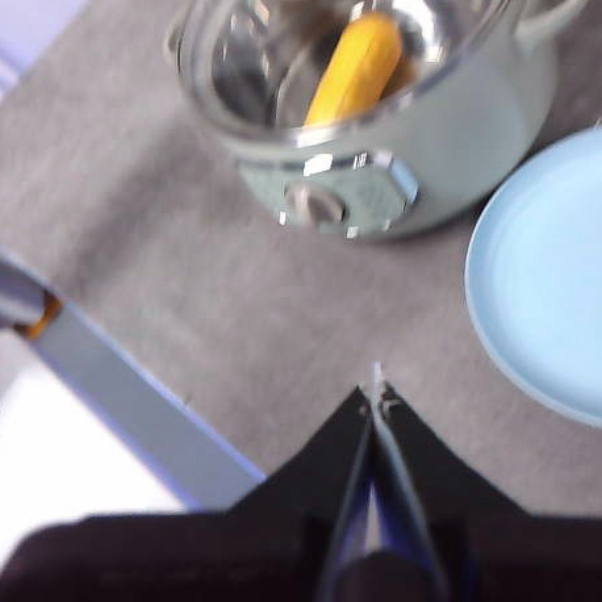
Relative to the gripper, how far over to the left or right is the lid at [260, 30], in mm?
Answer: 86 left
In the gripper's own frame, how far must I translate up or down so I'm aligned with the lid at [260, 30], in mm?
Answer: 89 up
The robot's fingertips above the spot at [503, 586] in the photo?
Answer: yes
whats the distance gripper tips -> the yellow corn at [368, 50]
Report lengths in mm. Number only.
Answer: 344
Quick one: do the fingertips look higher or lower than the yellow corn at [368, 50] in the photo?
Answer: lower
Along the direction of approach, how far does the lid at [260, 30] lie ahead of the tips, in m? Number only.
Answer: 0.380
